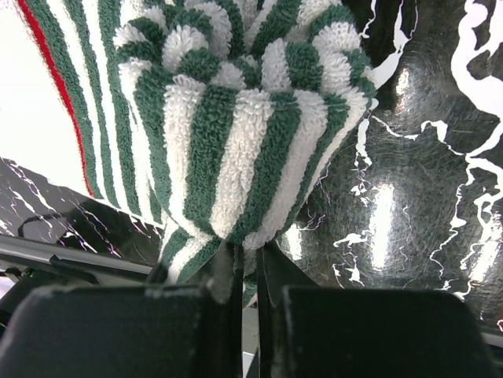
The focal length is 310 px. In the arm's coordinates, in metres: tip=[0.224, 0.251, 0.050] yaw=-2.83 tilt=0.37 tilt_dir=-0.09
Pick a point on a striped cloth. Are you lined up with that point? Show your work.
Striped cloth: pixel (215, 106)
Going straight down, the gripper lands at: (276, 178)
Gap right in the image ≈ 0.001 m
Gap up in the image ≈ 0.077 m
Image right, in the arm's axes = (cos(yaw), sin(yaw)) = (cos(-2.83), sin(-2.83)) = (-0.952, -0.307)
Image up, in the arm's axes = (-sin(yaw), cos(yaw)) = (0.307, -0.952)
Move = gap right × image right + gap up × image up = 0.001 × (-0.952, -0.307) + 0.077 × (0.307, -0.952) = (0.023, -0.074) m
Target = tip + move = (0.224, 0.251) + (0.023, -0.074) = (0.247, 0.177) m
Length of the move = √(0.023² + (-0.074)²) = 0.077 m
Lined up (within 0.02 m)? 0.077 ≥ 0.02, so no
